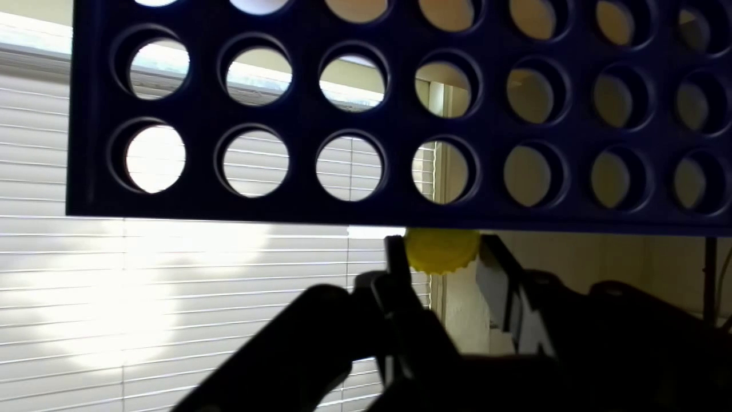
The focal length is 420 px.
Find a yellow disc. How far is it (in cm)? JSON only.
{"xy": [441, 252], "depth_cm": 16.3}
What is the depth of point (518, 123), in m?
0.162
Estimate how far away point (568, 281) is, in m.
0.949
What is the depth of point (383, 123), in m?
0.154
